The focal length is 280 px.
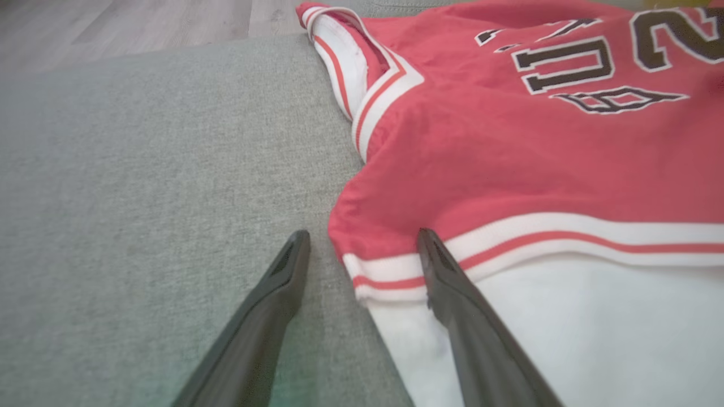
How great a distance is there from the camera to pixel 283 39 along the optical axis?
22.7 centimetres

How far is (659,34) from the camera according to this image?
15.3 cm

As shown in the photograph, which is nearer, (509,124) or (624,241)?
(624,241)

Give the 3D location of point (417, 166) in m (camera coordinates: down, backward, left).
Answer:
(-0.018, -0.102, -0.021)

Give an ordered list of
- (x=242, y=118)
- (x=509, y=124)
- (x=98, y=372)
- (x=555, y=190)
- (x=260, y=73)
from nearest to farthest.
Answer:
(x=98, y=372), (x=555, y=190), (x=509, y=124), (x=242, y=118), (x=260, y=73)

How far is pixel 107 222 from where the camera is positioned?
11.0 centimetres

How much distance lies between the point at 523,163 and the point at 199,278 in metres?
0.13

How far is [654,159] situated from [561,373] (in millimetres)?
110

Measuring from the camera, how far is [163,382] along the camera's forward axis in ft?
0.26

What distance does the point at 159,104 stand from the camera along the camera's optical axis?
6.37 inches

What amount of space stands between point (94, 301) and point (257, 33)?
126.9cm

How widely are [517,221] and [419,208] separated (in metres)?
0.04

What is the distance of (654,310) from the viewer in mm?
85

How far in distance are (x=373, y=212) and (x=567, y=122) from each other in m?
0.11

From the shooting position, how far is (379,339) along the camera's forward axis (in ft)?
0.28

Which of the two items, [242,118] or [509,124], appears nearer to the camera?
[509,124]

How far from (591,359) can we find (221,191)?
0.14 m

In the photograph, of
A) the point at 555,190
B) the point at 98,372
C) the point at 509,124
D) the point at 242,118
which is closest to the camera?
the point at 98,372

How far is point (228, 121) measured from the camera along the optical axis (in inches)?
5.82

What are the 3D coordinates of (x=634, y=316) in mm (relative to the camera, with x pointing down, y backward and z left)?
(32, -84, -87)

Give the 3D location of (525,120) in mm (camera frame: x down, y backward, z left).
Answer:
(-45, -129, -77)

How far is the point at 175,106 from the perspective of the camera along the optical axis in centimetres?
16.0

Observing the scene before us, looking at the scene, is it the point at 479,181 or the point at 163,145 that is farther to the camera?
the point at 163,145
